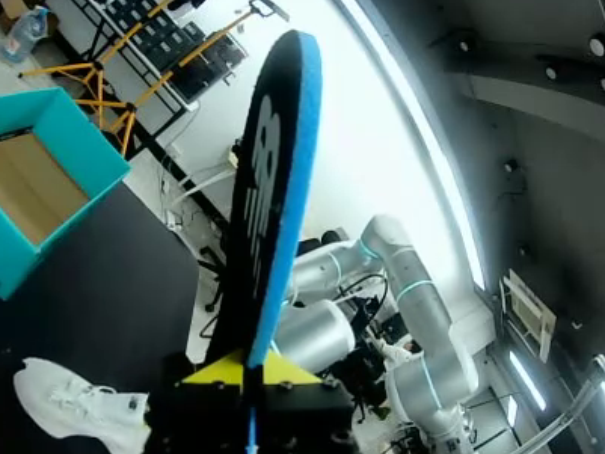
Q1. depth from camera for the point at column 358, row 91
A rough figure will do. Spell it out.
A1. Three hundred twenty-four centimetres

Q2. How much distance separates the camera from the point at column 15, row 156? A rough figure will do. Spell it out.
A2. Forty-eight centimetres

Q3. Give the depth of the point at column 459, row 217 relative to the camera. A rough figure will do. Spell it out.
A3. Three hundred eighty-six centimetres

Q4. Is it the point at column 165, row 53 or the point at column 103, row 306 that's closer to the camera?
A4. The point at column 103, row 306

